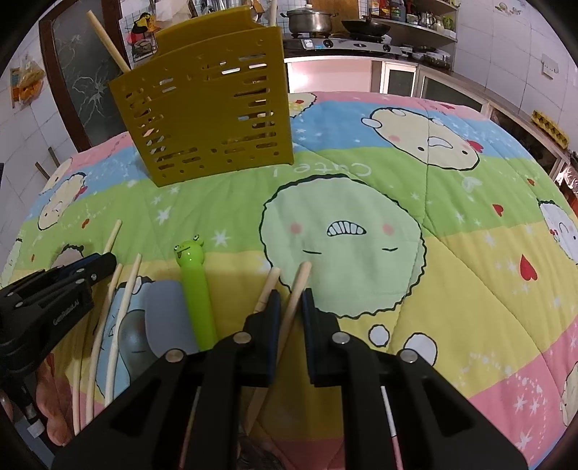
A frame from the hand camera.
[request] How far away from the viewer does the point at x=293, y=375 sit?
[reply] 98 millimeters
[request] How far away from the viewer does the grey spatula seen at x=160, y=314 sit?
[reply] 114 millimeters
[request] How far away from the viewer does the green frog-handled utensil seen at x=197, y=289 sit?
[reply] 119 millimeters
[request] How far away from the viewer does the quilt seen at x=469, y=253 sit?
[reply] 123 millimeters
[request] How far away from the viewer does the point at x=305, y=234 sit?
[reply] 146 millimeters
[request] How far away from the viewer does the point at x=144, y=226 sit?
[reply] 169 millimeters
